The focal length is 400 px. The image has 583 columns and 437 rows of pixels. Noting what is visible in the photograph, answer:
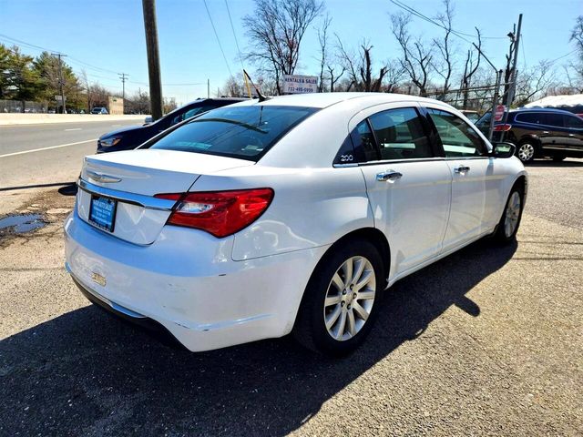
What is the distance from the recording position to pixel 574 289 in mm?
3670

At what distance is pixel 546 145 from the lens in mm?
13078

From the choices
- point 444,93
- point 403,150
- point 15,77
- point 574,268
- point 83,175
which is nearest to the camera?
point 83,175

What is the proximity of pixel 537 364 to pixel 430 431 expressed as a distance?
1033mm

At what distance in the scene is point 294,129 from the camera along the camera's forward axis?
237 cm

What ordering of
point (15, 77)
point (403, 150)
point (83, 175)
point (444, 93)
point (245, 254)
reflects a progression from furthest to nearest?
point (15, 77) → point (444, 93) → point (403, 150) → point (83, 175) → point (245, 254)

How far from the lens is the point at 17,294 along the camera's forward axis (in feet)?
10.6

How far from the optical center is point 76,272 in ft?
7.80

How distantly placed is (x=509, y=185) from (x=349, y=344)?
9.31 ft

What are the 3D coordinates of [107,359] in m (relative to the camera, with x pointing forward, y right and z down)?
(2.46, -1.13, 0.86)

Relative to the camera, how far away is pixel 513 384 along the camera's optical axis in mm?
2344

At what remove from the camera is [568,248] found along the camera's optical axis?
4.75 m

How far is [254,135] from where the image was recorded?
248 cm

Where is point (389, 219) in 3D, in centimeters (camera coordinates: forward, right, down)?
(263, 64, 1)

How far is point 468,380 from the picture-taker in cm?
237

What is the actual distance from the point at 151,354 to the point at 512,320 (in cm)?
263

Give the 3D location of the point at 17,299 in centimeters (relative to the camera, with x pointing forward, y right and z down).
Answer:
(317, -216, 64)

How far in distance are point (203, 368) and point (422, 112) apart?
251 cm

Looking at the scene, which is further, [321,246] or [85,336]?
[85,336]

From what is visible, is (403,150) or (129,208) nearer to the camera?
(129,208)

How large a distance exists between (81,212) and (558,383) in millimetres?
3035

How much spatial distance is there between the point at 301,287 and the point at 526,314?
2114mm

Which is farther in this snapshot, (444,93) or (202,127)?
(444,93)
